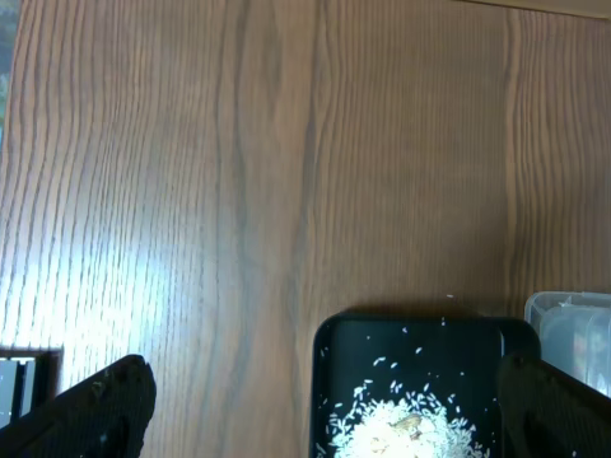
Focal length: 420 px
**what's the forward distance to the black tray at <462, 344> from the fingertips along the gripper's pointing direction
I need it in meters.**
Still 0.216 m.

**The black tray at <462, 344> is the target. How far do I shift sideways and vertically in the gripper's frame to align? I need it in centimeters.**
Move 12.6 cm to the right and 18.2 cm down.

